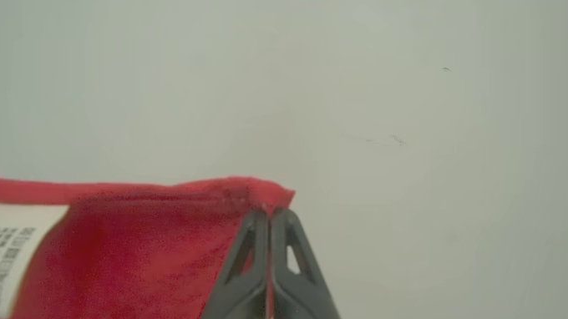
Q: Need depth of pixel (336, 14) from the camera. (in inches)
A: 21.8 in
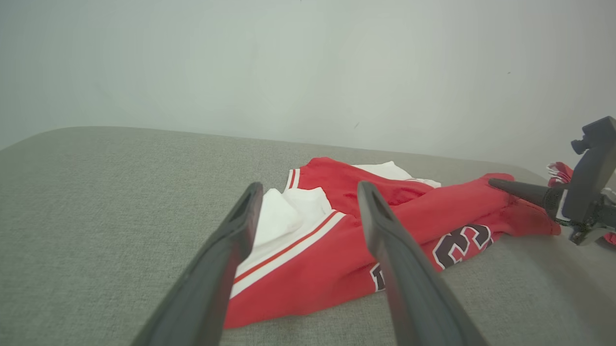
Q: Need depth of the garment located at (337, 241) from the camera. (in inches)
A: 8.8 in
